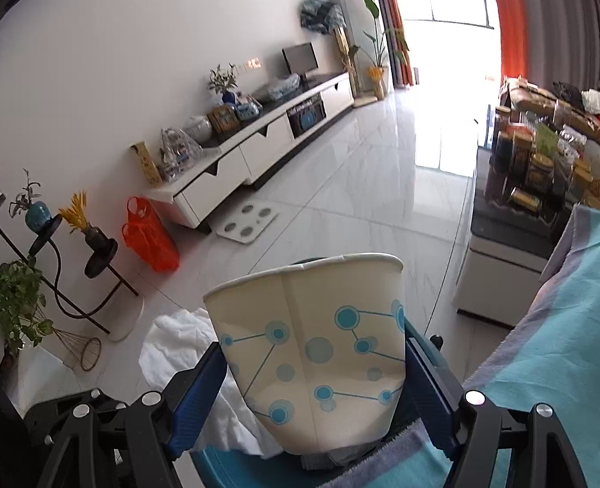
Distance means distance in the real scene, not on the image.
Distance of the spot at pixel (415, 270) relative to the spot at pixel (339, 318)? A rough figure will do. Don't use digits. One hundred eleven centimetres
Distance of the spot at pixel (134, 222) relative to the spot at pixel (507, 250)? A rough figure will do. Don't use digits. One hundred sixty-seven centimetres
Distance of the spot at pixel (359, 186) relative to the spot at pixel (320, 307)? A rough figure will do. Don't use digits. One hundred sixty-six centimetres
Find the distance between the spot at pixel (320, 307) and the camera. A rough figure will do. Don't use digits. Ten centimetres
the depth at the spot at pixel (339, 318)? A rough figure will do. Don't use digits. Ten centimetres
